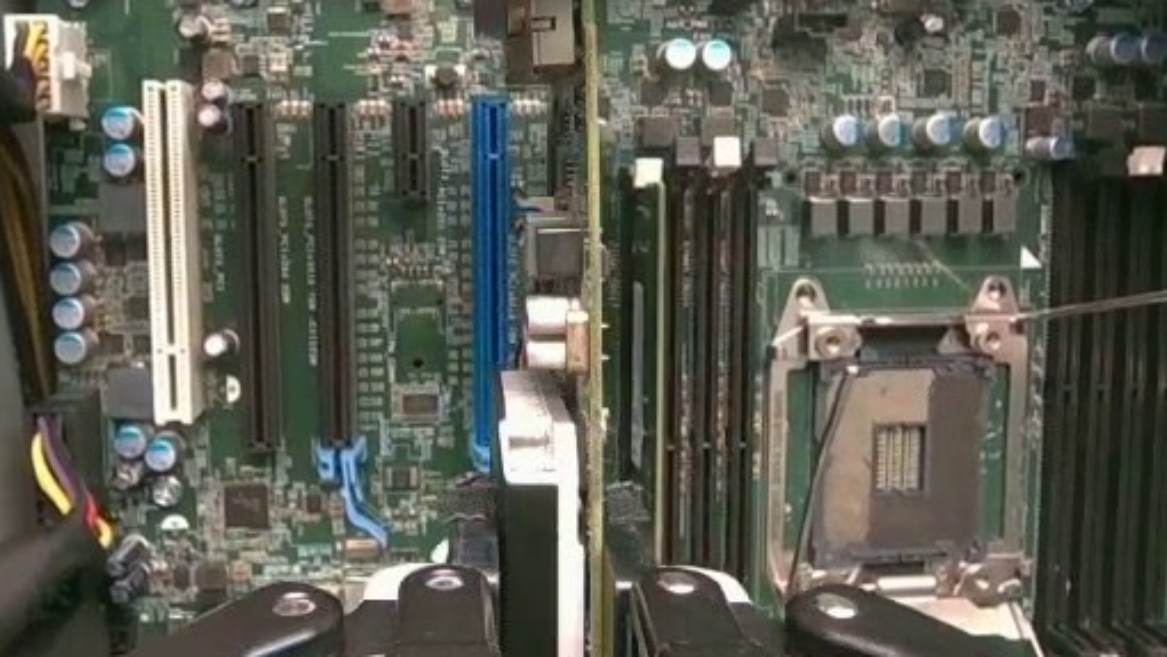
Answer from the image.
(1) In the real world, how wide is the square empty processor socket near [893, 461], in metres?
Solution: 0.046 metres
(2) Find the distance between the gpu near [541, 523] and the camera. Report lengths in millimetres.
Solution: 126 millimetres
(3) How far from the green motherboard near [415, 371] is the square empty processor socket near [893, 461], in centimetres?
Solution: 13.8 centimetres
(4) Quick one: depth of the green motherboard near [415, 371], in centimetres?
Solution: 24.4 centimetres
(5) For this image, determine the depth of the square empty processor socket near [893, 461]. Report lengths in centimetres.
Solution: 25.5 centimetres
